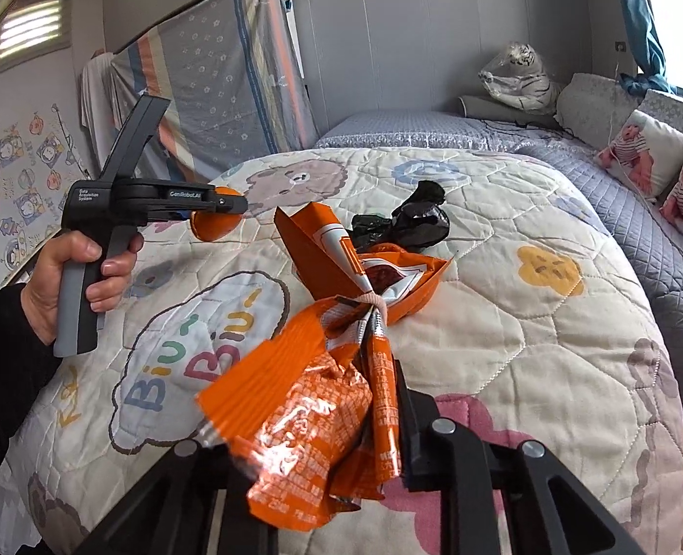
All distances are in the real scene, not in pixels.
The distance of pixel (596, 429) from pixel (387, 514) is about 11.7 cm.
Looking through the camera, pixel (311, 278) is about 12.4 cm away.
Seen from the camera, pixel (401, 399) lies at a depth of 8.4 cm.
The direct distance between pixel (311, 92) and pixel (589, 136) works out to 194.6 cm.
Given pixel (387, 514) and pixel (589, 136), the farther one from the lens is pixel (589, 136).
